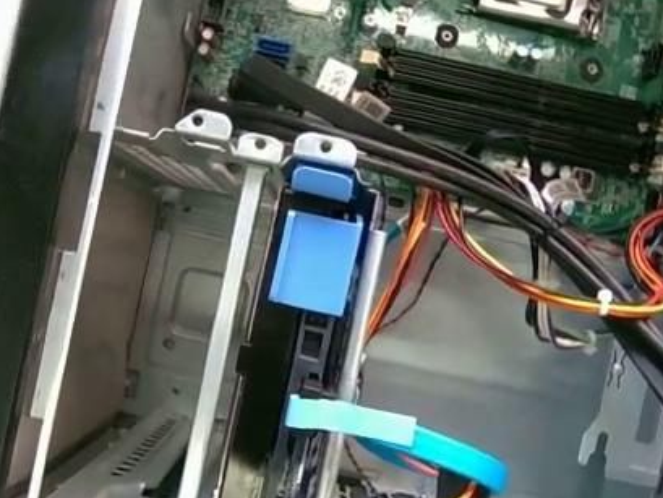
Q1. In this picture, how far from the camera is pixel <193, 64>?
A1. around 320 millimetres

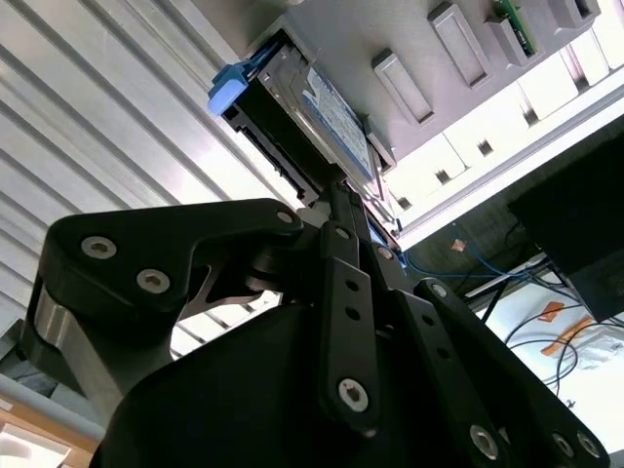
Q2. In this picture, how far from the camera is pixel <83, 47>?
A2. around 284 millimetres

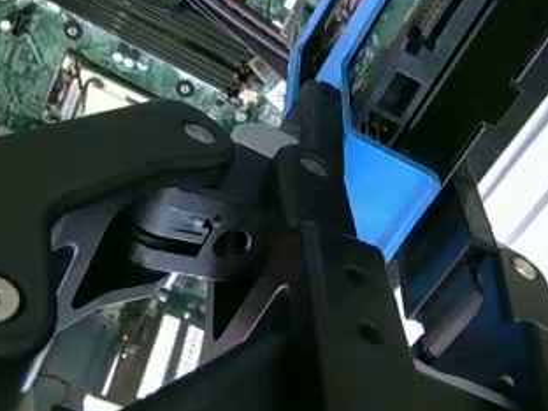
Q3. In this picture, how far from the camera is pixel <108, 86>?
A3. around 440 millimetres

